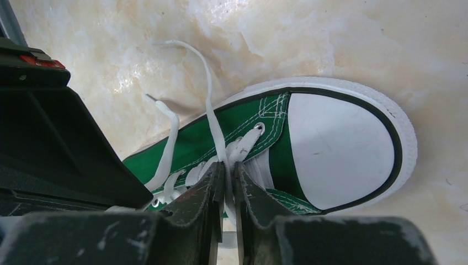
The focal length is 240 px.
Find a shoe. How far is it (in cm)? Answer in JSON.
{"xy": [319, 135], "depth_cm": 12.9}
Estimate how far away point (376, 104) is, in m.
0.118
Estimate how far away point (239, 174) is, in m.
0.122
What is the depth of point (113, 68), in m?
0.257
